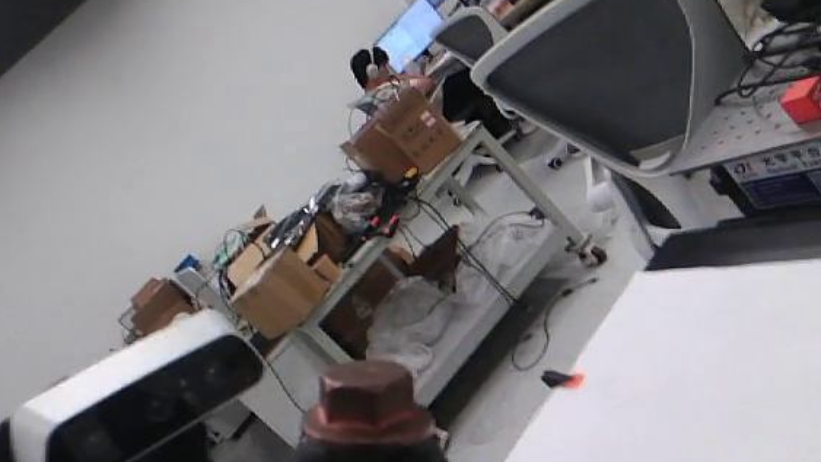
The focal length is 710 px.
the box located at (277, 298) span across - 0.261 metres
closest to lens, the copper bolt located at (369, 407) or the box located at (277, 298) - the copper bolt
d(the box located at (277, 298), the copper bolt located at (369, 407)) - 2.145 metres
